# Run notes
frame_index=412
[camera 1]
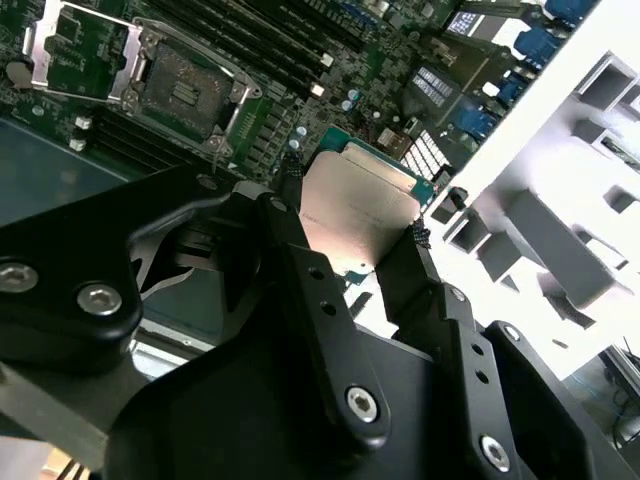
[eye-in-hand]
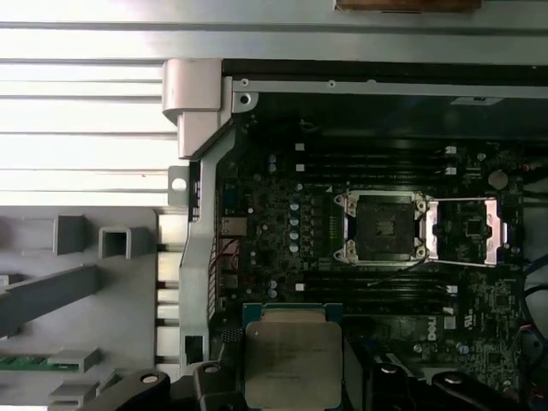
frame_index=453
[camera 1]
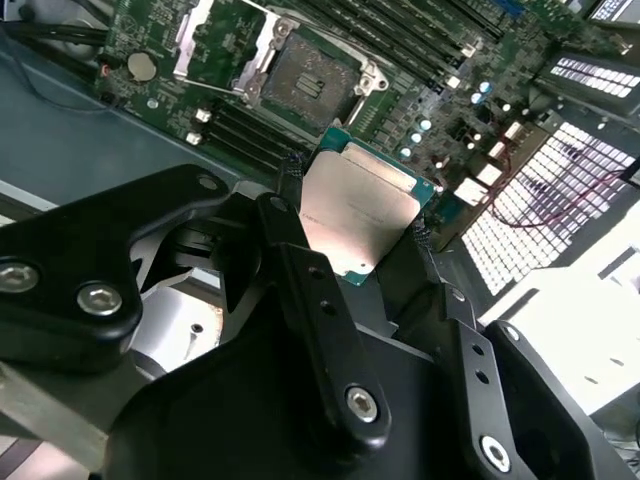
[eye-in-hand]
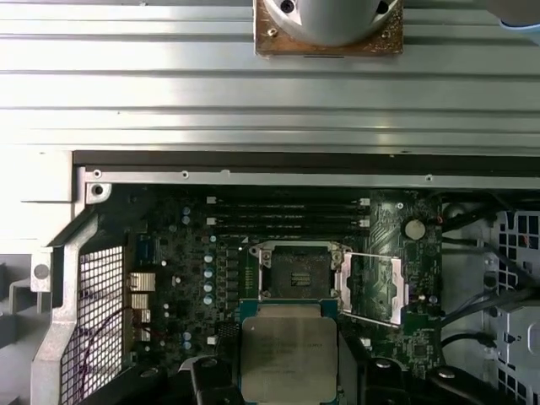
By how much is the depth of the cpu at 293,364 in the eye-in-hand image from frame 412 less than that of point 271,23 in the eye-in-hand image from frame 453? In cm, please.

20.5 cm

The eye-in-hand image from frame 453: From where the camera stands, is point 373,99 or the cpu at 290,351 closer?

The cpu at 290,351

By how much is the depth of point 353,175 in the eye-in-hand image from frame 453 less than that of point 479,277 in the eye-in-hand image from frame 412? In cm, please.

15.4 cm

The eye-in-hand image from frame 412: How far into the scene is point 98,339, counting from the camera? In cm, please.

Approximately 35.3 cm

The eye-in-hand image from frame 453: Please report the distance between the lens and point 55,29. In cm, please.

Approximately 36.3 cm

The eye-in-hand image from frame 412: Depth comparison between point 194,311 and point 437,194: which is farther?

Point 437,194

